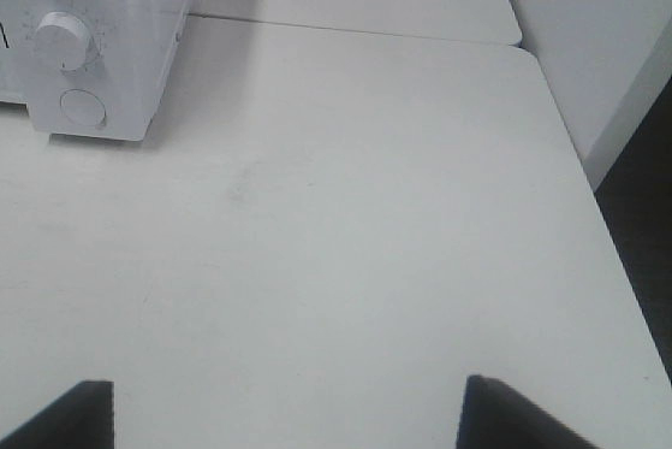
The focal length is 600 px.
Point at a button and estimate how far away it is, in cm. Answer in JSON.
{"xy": [84, 108], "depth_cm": 49.0}
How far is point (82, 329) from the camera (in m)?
0.412
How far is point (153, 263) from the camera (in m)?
0.453
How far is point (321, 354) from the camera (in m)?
0.413
